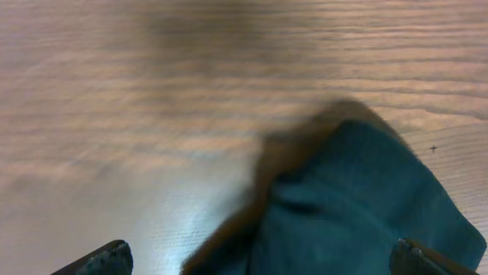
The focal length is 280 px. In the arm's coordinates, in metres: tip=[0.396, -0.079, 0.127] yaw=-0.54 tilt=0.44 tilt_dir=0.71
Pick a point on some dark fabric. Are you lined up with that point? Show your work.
Dark fabric: at (364, 198)
Spot straight below the gripper: (237, 189)
Error right in the image: about 0.087 m
Error up in the image: about -0.001 m
Image right, in the arm's axes = (cos(yaw), sin(yaw)) = (cos(-0.54), sin(-0.54)) = (0.858, -0.514)
Image up, in the arm's axes = (-sin(yaw), cos(yaw)) = (0.514, 0.858)
Move = error right * image right + error up * image up = 0.087 * (0.858, -0.514) + (-0.001) * (0.514, 0.858) = (0.074, -0.046) m
New position = tip + move = (0.396, -0.079) + (0.074, -0.046) = (0.470, -0.125) m
Distance to move = sqrt(0.074^2 + (-0.046)^2) = 0.087 m
Lined up (within 0.02 m)? 0.087 >= 0.02, so no
